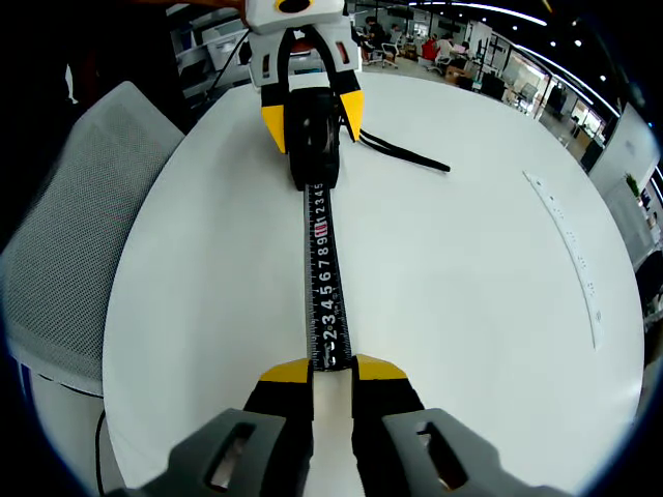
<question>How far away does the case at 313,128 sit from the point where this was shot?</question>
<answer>Around 15.8 centimetres.</answer>
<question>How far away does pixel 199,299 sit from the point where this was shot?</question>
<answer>Around 14.9 centimetres.</answer>
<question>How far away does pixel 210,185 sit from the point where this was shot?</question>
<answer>Around 21.3 centimetres.</answer>
